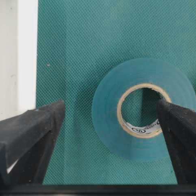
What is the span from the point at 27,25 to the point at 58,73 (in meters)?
0.055

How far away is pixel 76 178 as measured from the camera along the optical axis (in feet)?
0.681

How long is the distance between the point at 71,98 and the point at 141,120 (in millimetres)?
56

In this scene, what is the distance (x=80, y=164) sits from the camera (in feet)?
0.676

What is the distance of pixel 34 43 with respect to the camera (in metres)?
0.153

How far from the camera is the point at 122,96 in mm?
180

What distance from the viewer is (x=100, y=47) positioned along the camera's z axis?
19.5 cm

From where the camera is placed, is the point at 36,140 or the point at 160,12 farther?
the point at 160,12

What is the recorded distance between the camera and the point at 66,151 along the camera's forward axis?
205 mm

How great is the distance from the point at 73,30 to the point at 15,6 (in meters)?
0.045

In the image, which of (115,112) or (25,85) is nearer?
(25,85)

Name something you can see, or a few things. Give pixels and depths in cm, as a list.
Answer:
- teal tape roll [143,108]: 19.5 cm

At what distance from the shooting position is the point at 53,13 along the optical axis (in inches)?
7.60

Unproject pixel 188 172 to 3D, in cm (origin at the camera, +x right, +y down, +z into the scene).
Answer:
(4.4, 3.6, 12.6)

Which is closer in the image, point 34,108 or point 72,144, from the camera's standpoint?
point 34,108

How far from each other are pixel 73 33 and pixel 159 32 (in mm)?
63

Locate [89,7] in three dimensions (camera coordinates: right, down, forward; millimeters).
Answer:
(-6, -67, 192)

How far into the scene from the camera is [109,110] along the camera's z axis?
0.594 ft
